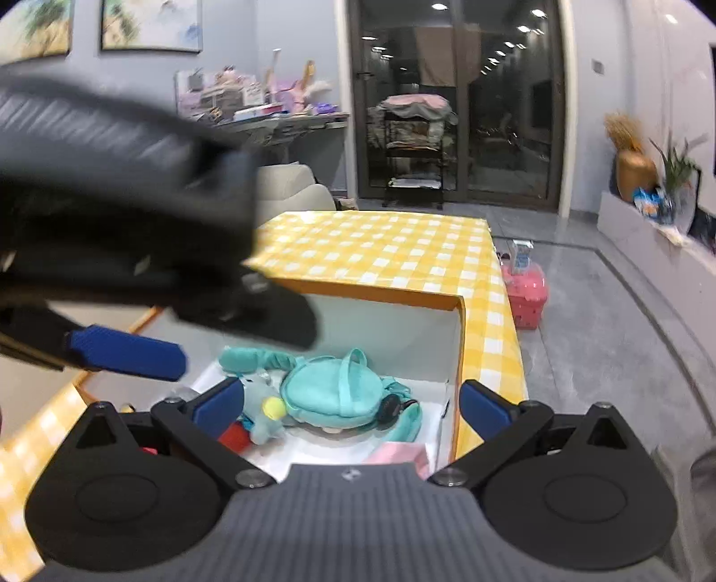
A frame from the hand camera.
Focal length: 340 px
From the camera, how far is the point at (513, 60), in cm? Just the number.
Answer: 181
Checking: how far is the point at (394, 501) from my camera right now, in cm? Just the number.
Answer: 5
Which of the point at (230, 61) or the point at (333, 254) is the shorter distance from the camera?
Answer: point at (333, 254)
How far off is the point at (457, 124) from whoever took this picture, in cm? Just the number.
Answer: 212
